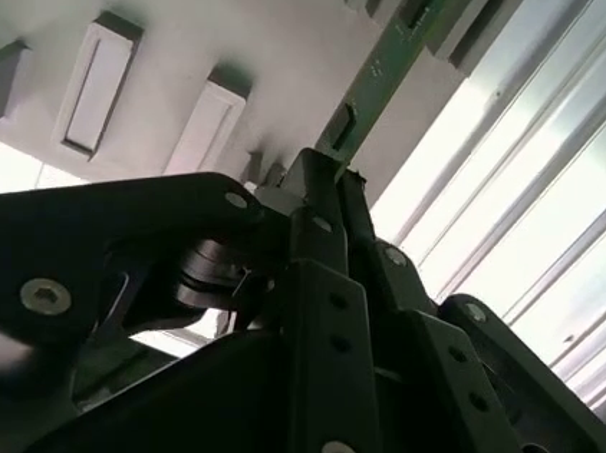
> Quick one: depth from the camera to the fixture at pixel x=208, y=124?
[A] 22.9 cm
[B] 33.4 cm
[A] 22.9 cm
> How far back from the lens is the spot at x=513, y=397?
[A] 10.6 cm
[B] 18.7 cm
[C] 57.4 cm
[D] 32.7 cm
[A] 10.6 cm
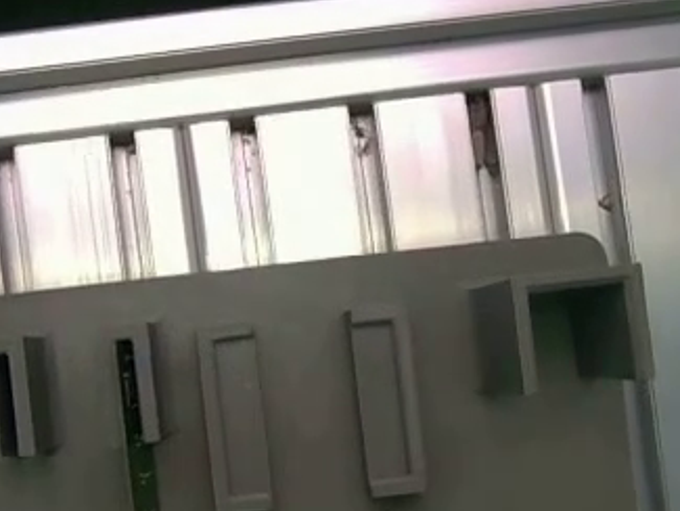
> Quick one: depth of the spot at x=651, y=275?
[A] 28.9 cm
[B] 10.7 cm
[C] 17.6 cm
[A] 28.9 cm
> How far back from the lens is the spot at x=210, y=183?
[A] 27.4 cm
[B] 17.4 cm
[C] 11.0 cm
[A] 27.4 cm
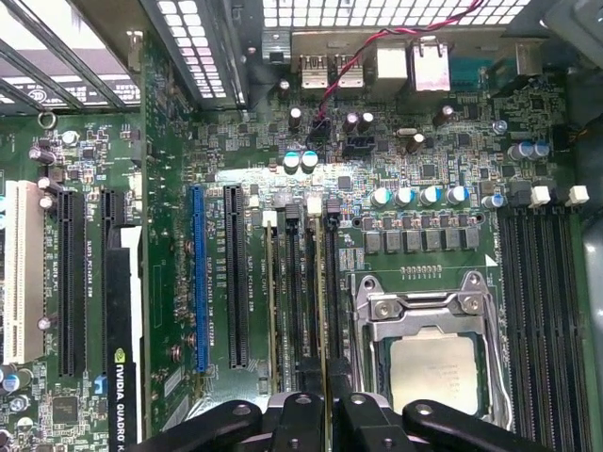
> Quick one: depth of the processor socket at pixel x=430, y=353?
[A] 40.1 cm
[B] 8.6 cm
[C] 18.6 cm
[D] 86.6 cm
[C] 18.6 cm
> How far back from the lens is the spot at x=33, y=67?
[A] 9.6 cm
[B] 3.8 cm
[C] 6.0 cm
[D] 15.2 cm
[D] 15.2 cm
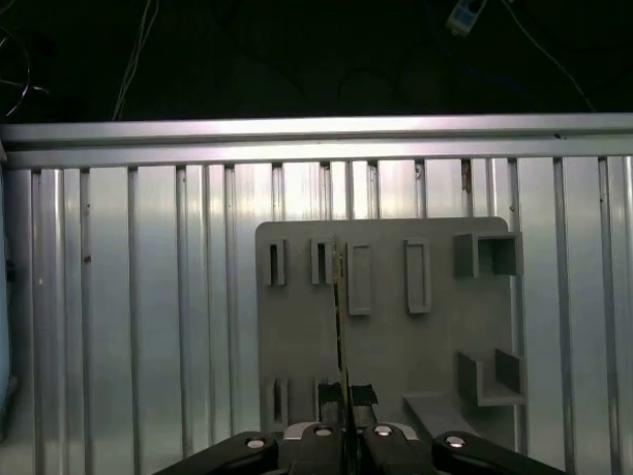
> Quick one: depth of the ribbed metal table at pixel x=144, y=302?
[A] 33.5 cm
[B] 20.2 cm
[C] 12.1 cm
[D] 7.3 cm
[A] 33.5 cm
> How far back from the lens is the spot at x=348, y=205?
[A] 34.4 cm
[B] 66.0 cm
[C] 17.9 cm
[A] 34.4 cm
